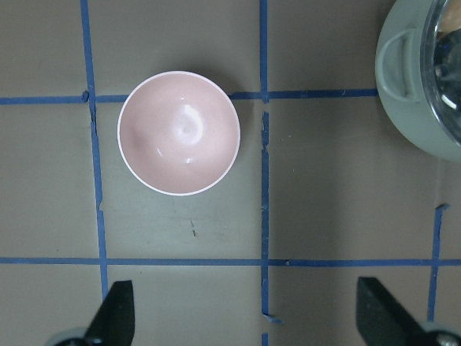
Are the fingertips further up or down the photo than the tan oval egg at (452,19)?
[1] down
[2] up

[1] down

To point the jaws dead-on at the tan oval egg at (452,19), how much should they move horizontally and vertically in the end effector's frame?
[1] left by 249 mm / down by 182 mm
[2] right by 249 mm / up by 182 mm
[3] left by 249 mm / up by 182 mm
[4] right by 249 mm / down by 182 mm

[2] right by 249 mm / up by 182 mm

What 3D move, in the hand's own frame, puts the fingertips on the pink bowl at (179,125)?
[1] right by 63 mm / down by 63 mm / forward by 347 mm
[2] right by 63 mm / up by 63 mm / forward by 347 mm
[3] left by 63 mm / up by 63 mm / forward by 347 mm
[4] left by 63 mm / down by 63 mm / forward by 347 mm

[3] left by 63 mm / up by 63 mm / forward by 347 mm

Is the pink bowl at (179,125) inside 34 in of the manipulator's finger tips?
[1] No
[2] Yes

[2] Yes

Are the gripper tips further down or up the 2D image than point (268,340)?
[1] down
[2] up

[2] up

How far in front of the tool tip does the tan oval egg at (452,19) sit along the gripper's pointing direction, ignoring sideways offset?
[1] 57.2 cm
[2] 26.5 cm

[2] 26.5 cm

